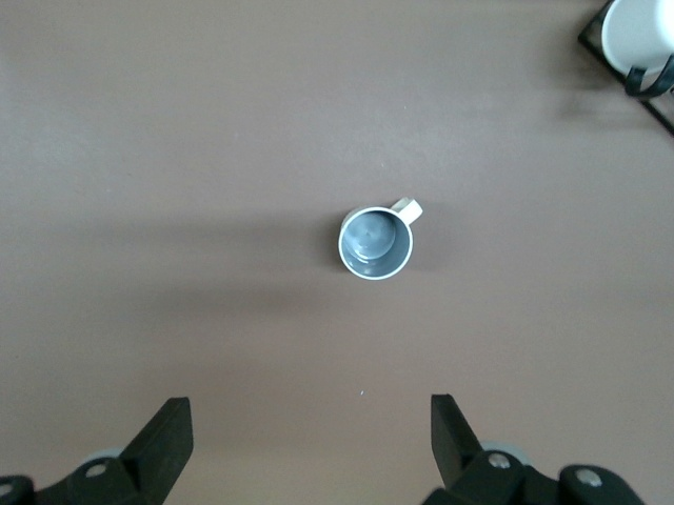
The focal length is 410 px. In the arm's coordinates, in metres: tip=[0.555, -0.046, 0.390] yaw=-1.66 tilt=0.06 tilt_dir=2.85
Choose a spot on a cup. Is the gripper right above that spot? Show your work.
Cup: pixel (375, 242)
Spot straight below the gripper: (332, 247)
Error right in the picture ≈ 0.057 m
Error up in the picture ≈ 0.009 m
Picture right, in the arm's axes = (cos(yaw), sin(yaw)) = (cos(-1.66), sin(-1.66)) = (-0.089, -0.996)
Picture up, in the arm's axes = (-sin(yaw), cos(yaw)) = (0.996, -0.089)
Move = error right * picture right + error up * picture up = 0.057 * (-0.089, -0.996) + 0.009 * (0.996, -0.089) = (0.004, -0.058) m
New position = tip + move = (0.555, -0.046) + (0.004, -0.058) = (0.559, -0.104) m
Distance to move = sqrt(0.004^2 + (-0.058)^2) = 0.058 m
Lined up (within 0.02 m)? 0.058 >= 0.02, so no
